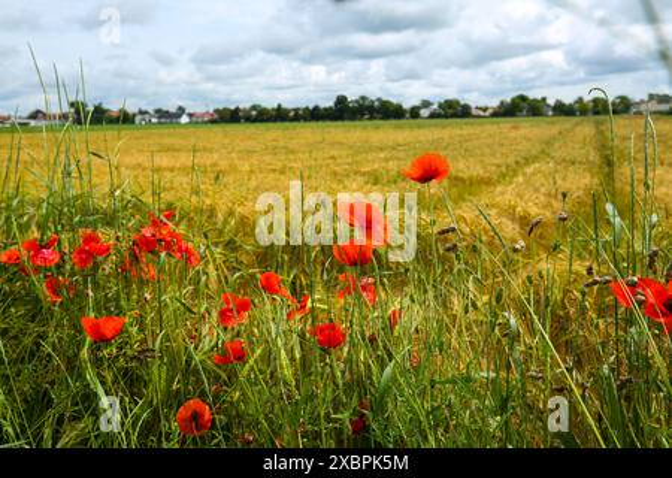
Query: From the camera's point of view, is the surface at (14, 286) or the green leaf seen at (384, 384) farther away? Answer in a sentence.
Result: The surface at (14, 286) is the farther one.
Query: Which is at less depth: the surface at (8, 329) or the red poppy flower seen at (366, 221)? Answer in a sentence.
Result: The red poppy flower seen at (366, 221) is closer.
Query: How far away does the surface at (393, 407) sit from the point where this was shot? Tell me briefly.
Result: Depth: 1.6 meters.
